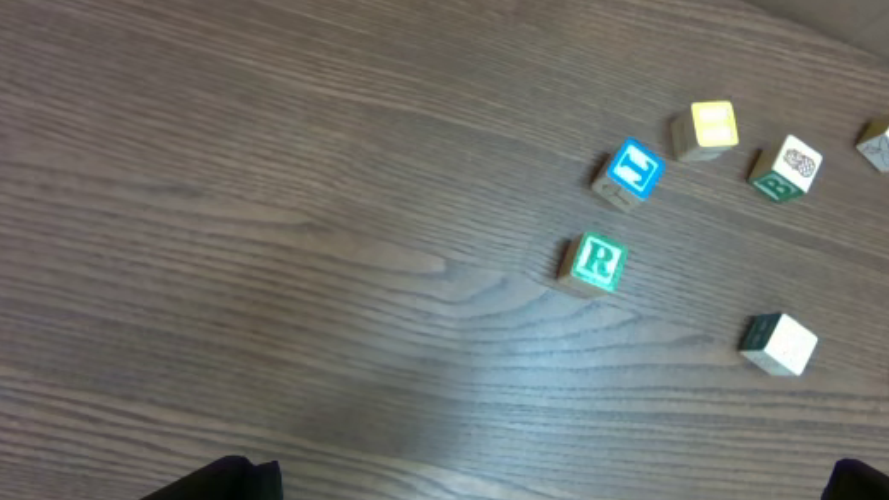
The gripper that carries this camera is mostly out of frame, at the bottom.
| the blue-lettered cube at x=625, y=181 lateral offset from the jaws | 6.1 cm to the right. |
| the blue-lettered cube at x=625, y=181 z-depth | 34.3 cm. |
